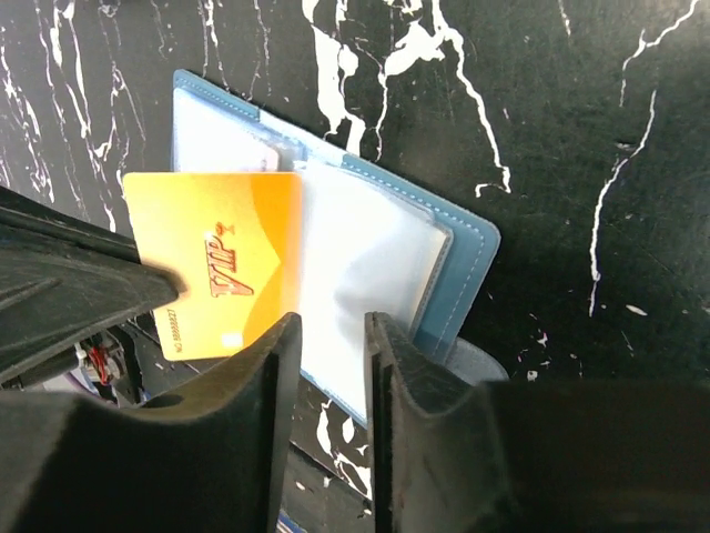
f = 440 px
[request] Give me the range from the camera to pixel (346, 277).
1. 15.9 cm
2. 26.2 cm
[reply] 1
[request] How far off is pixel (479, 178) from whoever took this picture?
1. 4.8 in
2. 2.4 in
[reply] 1
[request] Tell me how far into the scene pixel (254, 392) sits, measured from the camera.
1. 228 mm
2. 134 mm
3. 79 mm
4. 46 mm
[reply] 3
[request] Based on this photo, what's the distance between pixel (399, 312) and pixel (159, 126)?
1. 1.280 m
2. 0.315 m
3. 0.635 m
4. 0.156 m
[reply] 4
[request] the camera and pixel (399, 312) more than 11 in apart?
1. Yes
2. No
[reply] 2
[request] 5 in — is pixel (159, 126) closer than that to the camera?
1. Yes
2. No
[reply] 2
